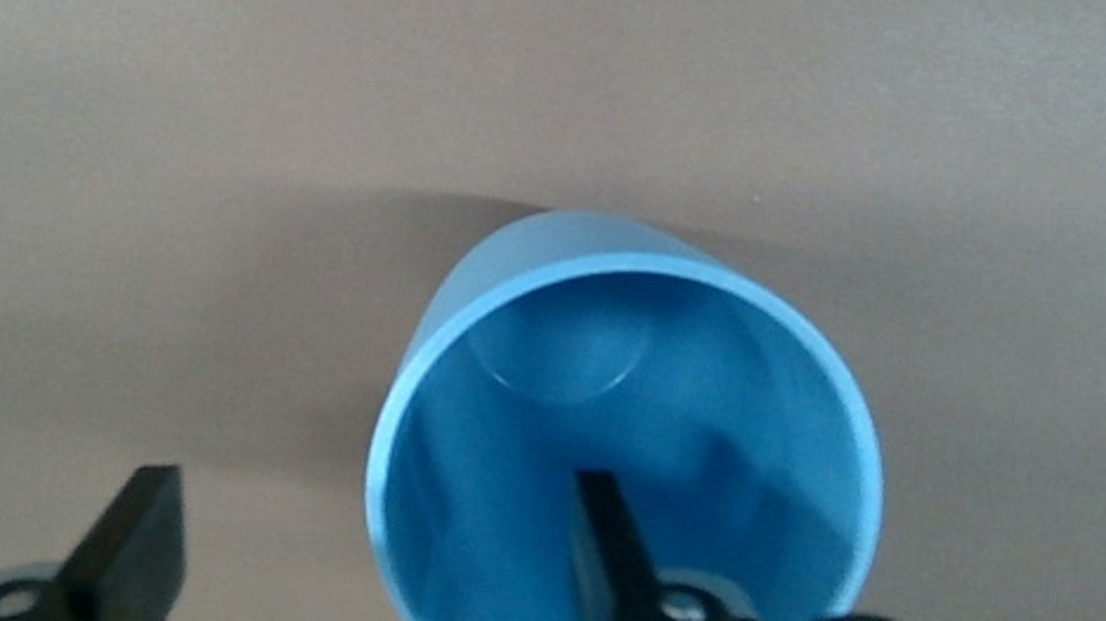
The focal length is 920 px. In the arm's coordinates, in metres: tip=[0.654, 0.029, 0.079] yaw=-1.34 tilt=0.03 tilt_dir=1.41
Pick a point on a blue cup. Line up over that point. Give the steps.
Blue cup: pixel (587, 341)
Where the gripper would land: (383, 511)
Error right in the picture ≈ 0.047 m
Error up in the picture ≈ 0.007 m
Picture right, in the arm's axes = (cos(yaw), sin(yaw)) = (cos(-1.34), sin(-1.34)) = (0.229, -0.973)
Picture up, in the arm's axes = (-sin(yaw), cos(yaw)) = (0.973, 0.229)
Move = error right · picture right + error up · picture up = 0.047 · (0.229, -0.973) + 0.007 · (0.973, 0.229) = (0.018, -0.044) m
New position = tip + move = (0.654, 0.029) + (0.018, -0.044) = (0.672, -0.015) m
Distance to move = √(0.018² + (-0.044)²) = 0.048 m
Already lined up (within 0.02 m)? 0.048 ≥ 0.02, so no
